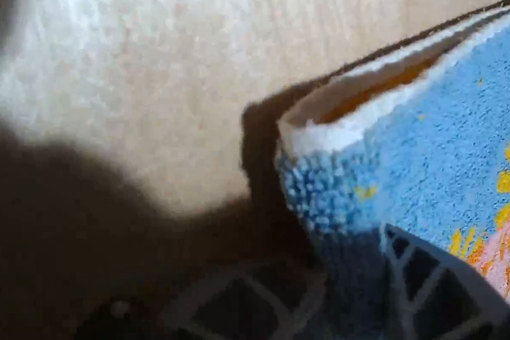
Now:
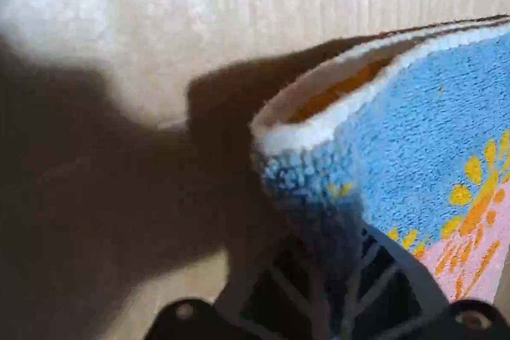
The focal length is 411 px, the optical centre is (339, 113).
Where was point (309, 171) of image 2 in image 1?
moved
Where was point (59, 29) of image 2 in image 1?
moved
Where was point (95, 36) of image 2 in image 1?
moved
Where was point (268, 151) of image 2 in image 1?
moved
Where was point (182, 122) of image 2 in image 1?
moved
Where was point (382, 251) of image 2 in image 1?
on the gripper
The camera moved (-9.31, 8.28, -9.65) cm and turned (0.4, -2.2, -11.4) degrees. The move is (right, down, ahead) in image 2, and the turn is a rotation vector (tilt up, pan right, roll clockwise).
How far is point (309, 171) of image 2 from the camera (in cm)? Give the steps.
Match in image 1: it moved, so can't triangulate
Estimated depth ≈ 9.0 cm
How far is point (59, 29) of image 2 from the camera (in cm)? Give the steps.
Match in image 1: it moved, so can't triangulate
Estimated depth ≈ 7.4 cm
